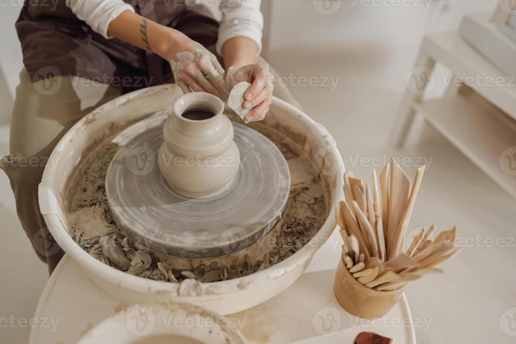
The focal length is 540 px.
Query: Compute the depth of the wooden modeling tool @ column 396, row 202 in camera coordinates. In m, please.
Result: About 0.795 metres.
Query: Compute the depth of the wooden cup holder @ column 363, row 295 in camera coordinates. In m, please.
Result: About 0.776 metres.
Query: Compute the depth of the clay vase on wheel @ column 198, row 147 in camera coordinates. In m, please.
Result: About 0.815 metres.
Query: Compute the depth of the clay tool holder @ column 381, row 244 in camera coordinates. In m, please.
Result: About 0.763 metres.
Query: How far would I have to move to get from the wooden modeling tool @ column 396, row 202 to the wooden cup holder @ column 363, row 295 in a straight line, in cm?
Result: About 14.5 centimetres.
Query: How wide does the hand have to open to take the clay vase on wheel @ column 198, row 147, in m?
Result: About 0.119 metres.
